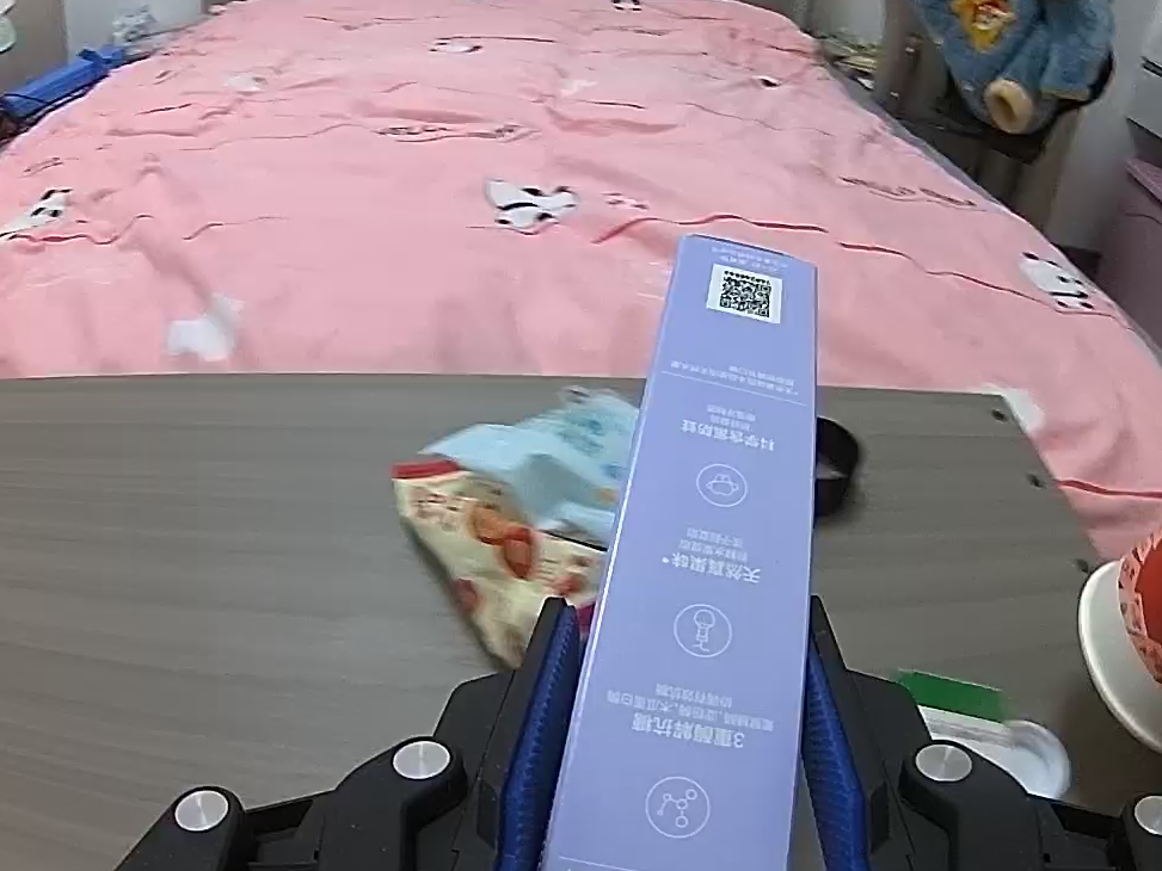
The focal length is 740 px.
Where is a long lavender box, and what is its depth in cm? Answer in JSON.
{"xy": [665, 854], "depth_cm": 7.9}
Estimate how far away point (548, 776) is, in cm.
8.4
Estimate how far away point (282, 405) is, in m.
0.28
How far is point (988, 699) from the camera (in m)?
0.19
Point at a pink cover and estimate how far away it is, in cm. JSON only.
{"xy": [274, 187], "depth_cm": 57.0}
